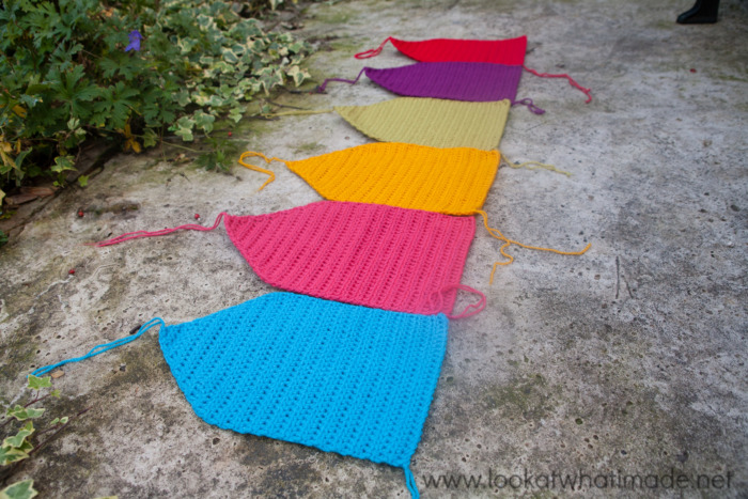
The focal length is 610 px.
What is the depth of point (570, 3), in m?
0.996
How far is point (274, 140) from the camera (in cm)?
70.9
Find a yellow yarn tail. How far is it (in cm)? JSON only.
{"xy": [512, 242], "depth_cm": 54.8}
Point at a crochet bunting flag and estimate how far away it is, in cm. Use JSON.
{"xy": [356, 252], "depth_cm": 54.5}
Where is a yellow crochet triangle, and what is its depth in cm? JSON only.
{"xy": [400, 176], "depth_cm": 62.9}
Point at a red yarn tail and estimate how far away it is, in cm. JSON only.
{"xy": [156, 233], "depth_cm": 57.6}
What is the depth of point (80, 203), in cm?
61.7
